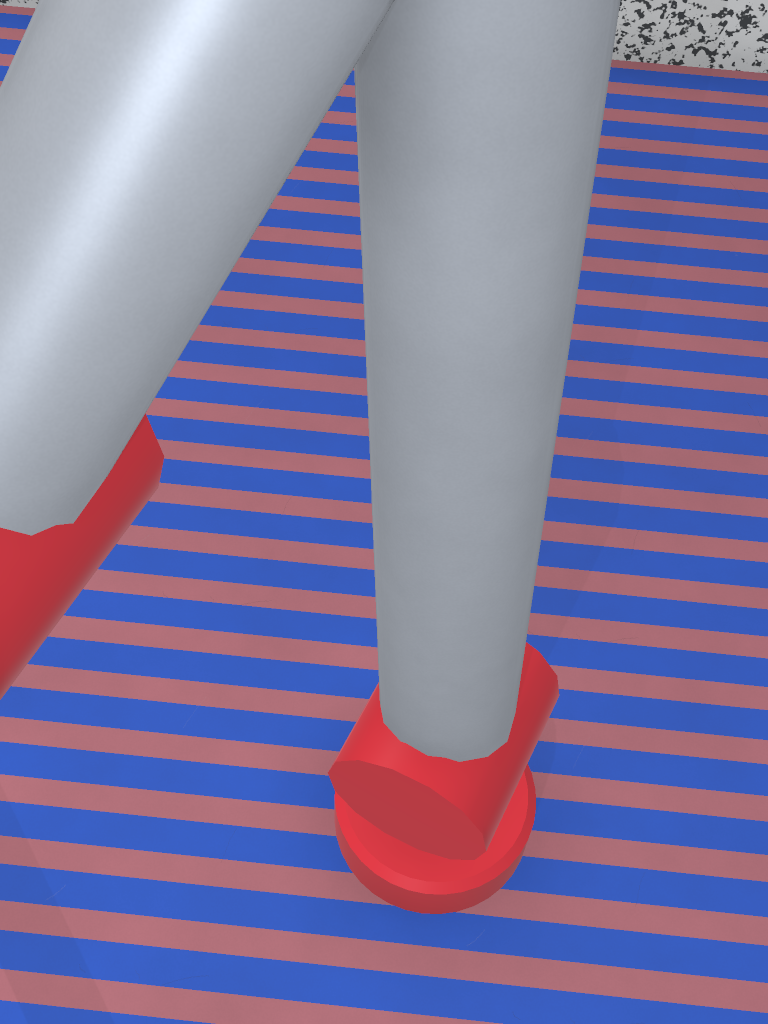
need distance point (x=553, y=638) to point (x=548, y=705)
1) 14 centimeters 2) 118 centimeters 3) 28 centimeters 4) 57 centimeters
1)
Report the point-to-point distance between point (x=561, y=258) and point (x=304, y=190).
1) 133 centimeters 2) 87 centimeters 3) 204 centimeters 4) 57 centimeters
4)
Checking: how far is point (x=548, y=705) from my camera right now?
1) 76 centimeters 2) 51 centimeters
2)
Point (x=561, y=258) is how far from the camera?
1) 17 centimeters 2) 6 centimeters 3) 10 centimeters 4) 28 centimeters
4)
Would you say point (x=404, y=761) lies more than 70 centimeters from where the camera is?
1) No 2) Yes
1)
